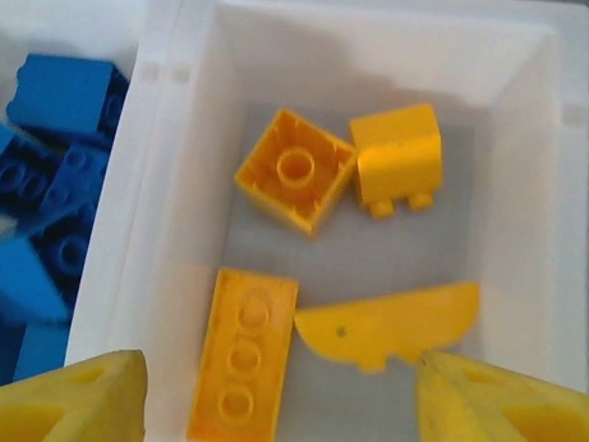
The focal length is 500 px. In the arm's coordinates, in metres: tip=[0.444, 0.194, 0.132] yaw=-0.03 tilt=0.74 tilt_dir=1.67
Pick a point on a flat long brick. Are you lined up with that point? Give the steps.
Flat long brick: pixel (244, 359)
Going straight down, the gripper lands at: (309, 354)
Offset right in the picture: about -0.025 m
Offset up in the picture: about -0.003 m
Picture right, in the arm's axes = (cos(yaw), sin(yaw)) = (cos(-0.03), sin(-0.03)) = (1.000, -0.030)
Picture up, in the arm's axes = (-sin(yaw), cos(yaw)) = (0.030, 1.000)
Move = offset right * picture right + offset up * picture up = -0.025 * (1.000, -0.030) + (-0.003) * (0.030, 1.000) = (-0.025, -0.002) m
Target = tip + move = (0.444, 0.194) + (-0.025, -0.002) = (0.419, 0.192) m
Length of the move = sqrt((-0.025)^2 + (-0.002)^2) = 0.025 m
Lined up (within 0.02 m)? 0.025 >= 0.02, so no
